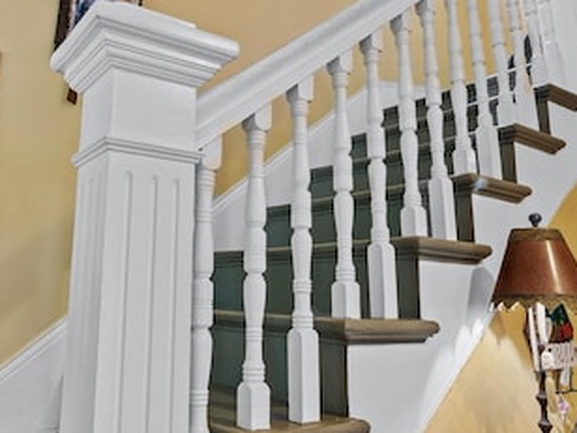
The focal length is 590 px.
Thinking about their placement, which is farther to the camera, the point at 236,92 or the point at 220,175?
the point at 220,175

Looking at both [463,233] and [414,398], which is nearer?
[414,398]

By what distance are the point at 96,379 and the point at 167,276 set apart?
0.18 meters

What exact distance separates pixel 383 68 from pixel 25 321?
2081 millimetres

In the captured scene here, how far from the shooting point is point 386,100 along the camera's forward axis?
3.02 metres

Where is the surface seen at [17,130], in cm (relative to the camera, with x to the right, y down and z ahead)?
(-85, -27, 175)

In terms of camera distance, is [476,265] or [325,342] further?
[476,265]

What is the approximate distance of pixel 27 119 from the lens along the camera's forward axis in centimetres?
177

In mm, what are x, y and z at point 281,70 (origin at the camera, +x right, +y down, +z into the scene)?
(-16, -296, 1165)

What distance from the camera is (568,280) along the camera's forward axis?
4.39ft

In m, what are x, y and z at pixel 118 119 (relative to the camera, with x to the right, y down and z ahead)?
(-0.27, -0.15, 0.89)

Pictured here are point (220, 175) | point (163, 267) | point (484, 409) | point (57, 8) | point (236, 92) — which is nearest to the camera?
point (163, 267)

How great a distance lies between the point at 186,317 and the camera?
932 millimetres

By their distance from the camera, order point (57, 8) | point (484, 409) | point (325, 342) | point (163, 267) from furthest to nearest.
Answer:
point (57, 8) → point (484, 409) → point (325, 342) → point (163, 267)

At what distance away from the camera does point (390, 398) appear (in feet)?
4.28

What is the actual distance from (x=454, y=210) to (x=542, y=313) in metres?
0.32

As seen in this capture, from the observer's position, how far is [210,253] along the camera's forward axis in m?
1.01

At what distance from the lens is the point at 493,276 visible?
1602 mm

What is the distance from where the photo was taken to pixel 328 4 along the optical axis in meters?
2.89

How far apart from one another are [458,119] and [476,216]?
0.94 feet

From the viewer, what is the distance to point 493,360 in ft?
5.17

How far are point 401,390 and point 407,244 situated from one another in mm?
325

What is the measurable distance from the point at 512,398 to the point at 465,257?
399 mm
